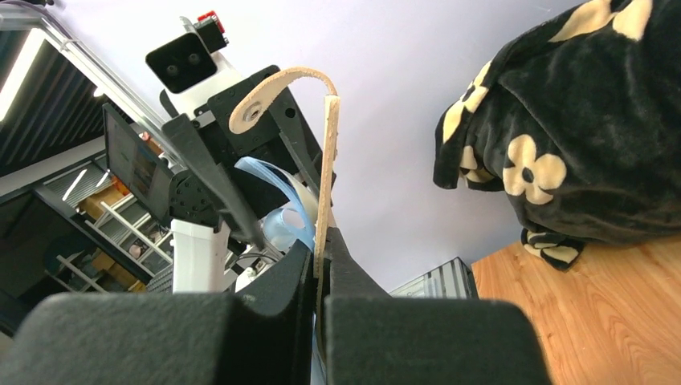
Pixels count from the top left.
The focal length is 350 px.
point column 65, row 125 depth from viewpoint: 3734 millimeters.
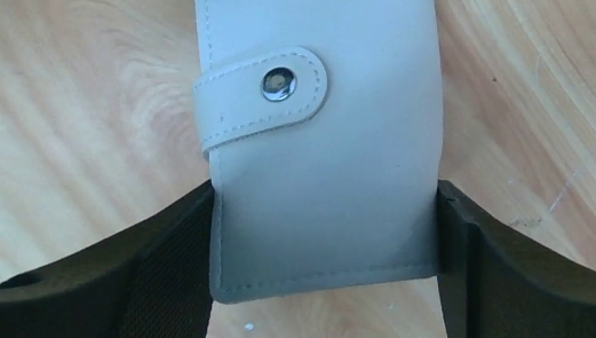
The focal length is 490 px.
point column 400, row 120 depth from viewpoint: 134 millimeters.
